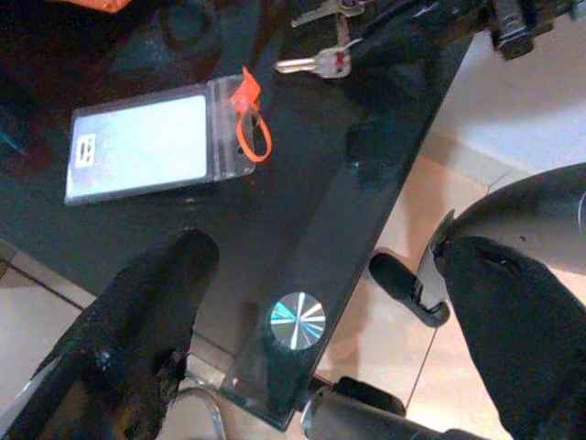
Operator: From where this photo was taken, how far away is the surface at 269,171?
Robot: In this image, the depth of the surface at 269,171 is roughly 0.230 m.
Operator: Please tell me whether the surface at 32,193 or the surface at 231,46 is farther from the camera.
Robot: Looking at the surface at 32,193 and the surface at 231,46, the one further back is the surface at 231,46.
Operator: How much distance lies between the surface at 28,257 and the surface at 384,63, point to point?
Robot: The surface at 384,63 lies at a distance from the surface at 28,257 of about 0.238 m.
Operator: If you measured straight from the surface at 32,193 to the surface at 391,90 with a ruler, what would you get?
Robot: Straight-line distance, the surface at 32,193 to the surface at 391,90: 0.234 m.
